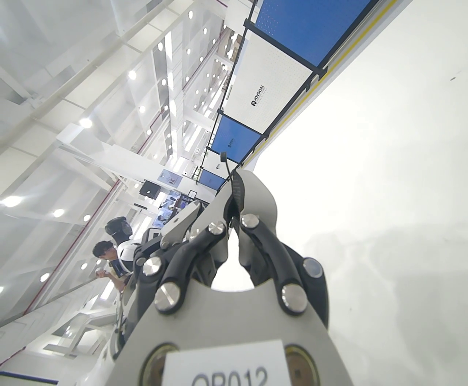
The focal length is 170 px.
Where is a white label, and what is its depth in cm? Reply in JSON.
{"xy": [259, 363], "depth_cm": 4.6}
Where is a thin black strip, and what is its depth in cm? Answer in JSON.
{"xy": [247, 23], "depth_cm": 187.6}
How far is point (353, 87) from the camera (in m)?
0.300
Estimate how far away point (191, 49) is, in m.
5.727
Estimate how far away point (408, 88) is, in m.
0.195
